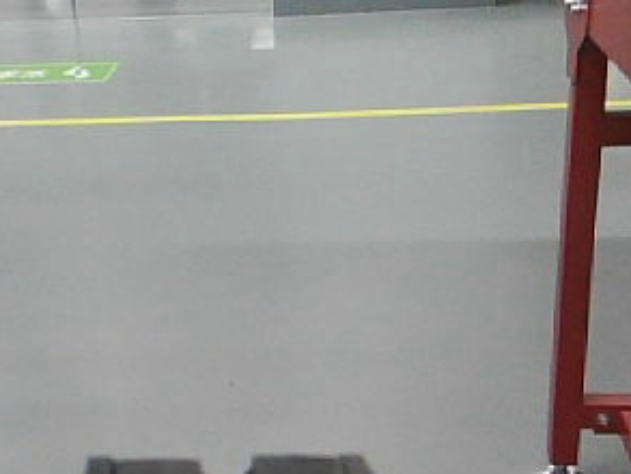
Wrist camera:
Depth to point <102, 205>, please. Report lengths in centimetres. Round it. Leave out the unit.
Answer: 273
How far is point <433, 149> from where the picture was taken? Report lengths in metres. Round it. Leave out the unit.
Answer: 3.06
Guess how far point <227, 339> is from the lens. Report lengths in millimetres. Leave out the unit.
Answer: 2067
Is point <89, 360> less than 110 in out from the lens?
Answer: Yes
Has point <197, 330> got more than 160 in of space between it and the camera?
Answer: No
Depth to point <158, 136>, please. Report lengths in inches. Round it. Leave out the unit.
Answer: 128
